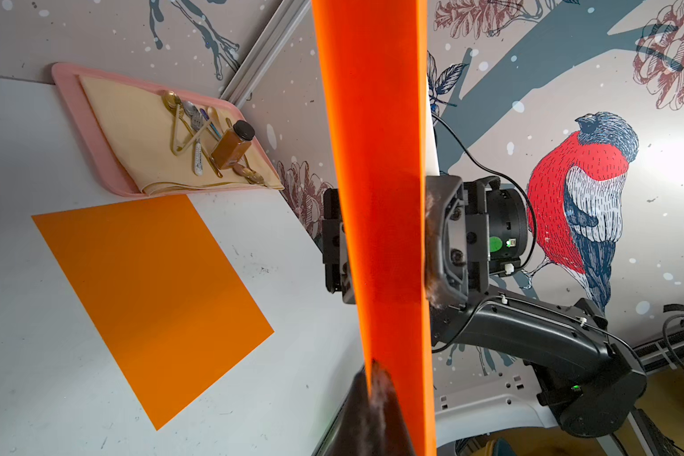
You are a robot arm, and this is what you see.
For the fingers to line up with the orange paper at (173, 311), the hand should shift 11 inches to the left.
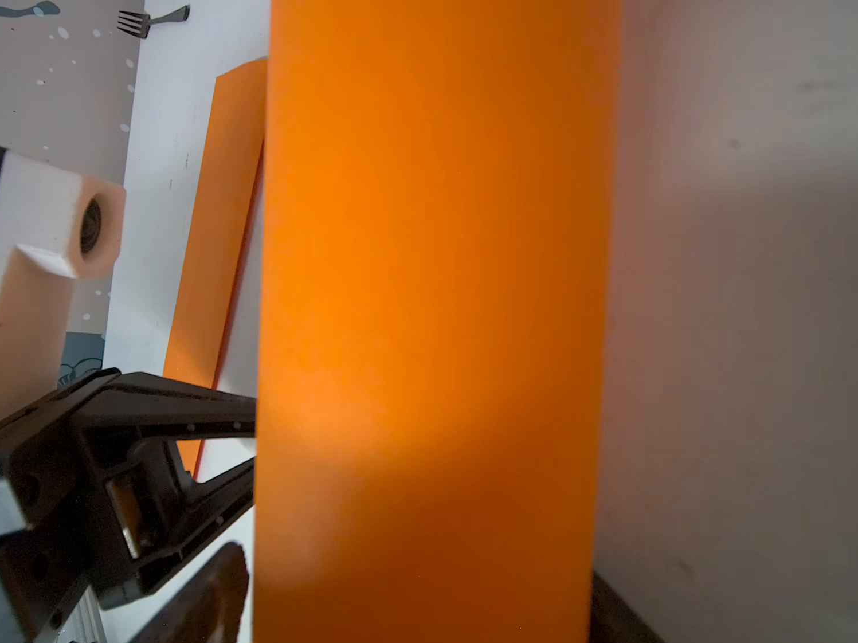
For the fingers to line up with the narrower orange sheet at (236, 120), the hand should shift 4 inches to the left.
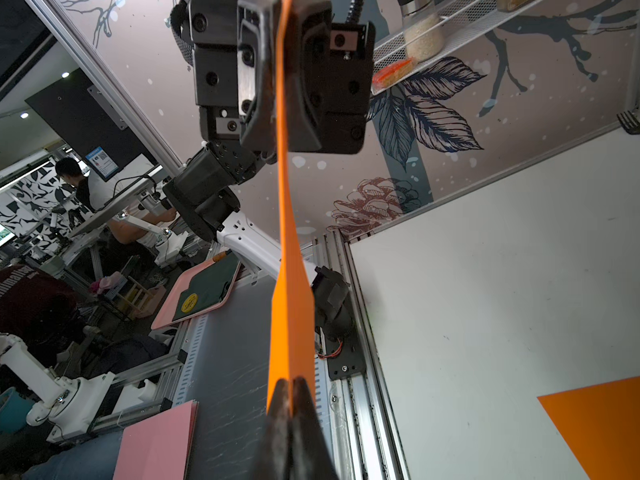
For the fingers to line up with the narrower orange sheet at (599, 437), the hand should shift 14 inches to the right.
